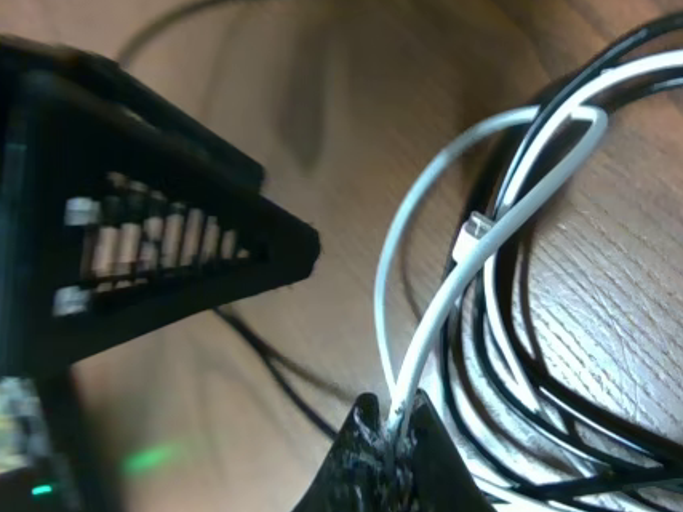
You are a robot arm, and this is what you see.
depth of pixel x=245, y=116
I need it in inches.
10.7 in

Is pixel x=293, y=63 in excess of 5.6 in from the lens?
yes

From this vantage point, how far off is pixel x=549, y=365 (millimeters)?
159 mm

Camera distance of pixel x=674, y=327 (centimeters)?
13.4 cm

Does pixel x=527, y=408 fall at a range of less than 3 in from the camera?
no

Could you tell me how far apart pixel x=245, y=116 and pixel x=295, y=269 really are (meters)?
0.148 m

